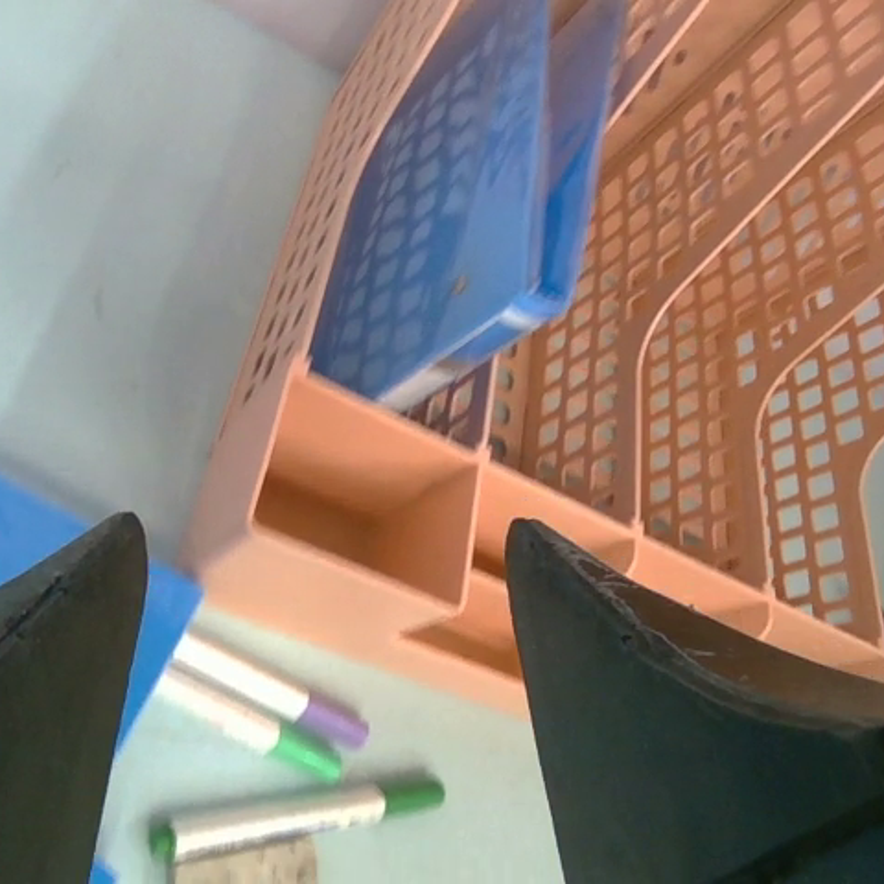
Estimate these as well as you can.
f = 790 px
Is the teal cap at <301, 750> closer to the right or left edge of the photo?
Left.
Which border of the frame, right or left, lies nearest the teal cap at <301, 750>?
Left.
